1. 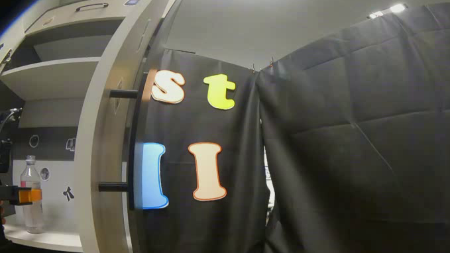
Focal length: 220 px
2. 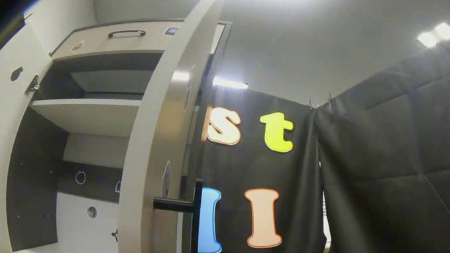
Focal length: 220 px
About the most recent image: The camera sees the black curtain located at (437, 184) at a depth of 14 inches.
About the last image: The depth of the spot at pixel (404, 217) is 17 inches.
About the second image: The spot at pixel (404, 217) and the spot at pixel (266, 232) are 22 inches apart.
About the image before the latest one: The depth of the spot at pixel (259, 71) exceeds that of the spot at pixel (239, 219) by 15 inches.
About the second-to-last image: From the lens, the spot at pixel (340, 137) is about 27 inches away.
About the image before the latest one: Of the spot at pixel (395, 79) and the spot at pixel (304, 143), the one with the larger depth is the spot at pixel (304, 143).
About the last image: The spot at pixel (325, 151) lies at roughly 38 inches from the camera.
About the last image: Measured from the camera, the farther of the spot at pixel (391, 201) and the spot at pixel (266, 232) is the spot at pixel (266, 232).
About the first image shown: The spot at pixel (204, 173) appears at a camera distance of 37 inches.
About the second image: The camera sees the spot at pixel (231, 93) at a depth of 44 inches.
